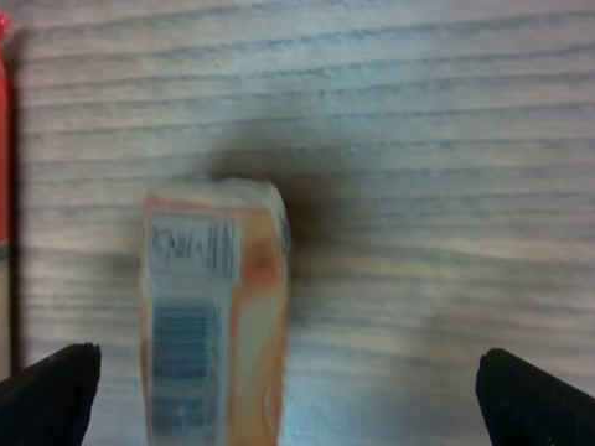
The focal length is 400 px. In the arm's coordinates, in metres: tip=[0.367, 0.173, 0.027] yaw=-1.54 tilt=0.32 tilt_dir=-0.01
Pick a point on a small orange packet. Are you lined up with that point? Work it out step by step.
Small orange packet: at (215, 247)
Spot straight below the gripper: (286, 368)
Offset right in the picture ≈ -0.013 m
Offset up in the picture ≈ 0.033 m
Picture right, in the arm's axes = (cos(yaw), sin(yaw)) = (cos(-1.54), sin(-1.54)) = (0.031, -1.000)
Picture up, in the arm's axes = (-sin(yaw), cos(yaw)) = (1.000, 0.031)
Move = offset right * picture right + offset up * picture up = -0.013 * (0.031, -1.000) + 0.033 * (1.000, 0.031) = (0.033, 0.014) m
Goal = tip + move = (0.367, 0.173) + (0.033, 0.014) = (0.400, 0.187) m
Distance to move = sqrt(0.033^2 + 0.014^2) = 0.036 m
Lined up (within 0.02 m)? 0.036 >= 0.02, so no
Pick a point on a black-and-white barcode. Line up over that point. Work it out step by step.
Black-and-white barcode: at (185, 328)
Spot straight below the gripper: (286, 368)
Offset right in the picture ≈ -0.018 m
Offset up in the picture ≈ 0.019 m
Picture right, in the arm's axes = (cos(yaw), sin(yaw)) = (cos(-1.54), sin(-1.54)) = (0.031, -1.000)
Picture up, in the arm's axes = (-sin(yaw), cos(yaw)) = (1.000, 0.031)
Move = offset right * picture right + offset up * picture up = -0.018 * (0.031, -1.000) + 0.019 * (1.000, 0.031) = (0.018, 0.019) m
Goal = tip + move = (0.367, 0.173) + (0.018, 0.019) = (0.385, 0.192) m
Distance to move = sqrt(0.018^2 + 0.019^2) = 0.026 m
Lined up already (within 0.02 m)? 0.026 >= 0.02, so no
